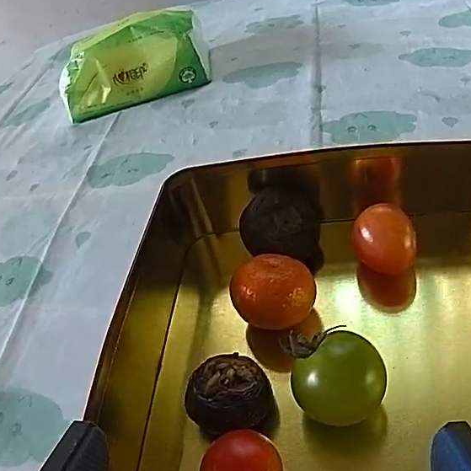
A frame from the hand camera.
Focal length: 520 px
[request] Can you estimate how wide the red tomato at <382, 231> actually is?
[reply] 3.0 centimetres
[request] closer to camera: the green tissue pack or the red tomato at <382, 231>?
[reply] The red tomato
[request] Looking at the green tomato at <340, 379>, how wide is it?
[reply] 3.5 centimetres
